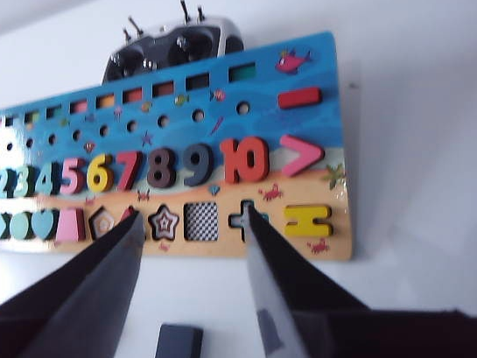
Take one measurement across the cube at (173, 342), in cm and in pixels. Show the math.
Real span ≈ 3.4 cm
Edges: (157, 342), (201, 342)
Span in the image = 201 - 157 = 44 px
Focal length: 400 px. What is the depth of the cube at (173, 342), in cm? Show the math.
Distance = focal length * real span / span in the image = 400 * 3.4 / 44 = 30.9 cm
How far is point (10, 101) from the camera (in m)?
0.631
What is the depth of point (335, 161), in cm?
29.0
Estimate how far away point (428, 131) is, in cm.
30.6
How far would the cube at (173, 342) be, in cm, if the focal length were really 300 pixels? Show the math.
Distance = focal length * real span / span in the image = 300 * 3.4 / 44 = 23.2 cm
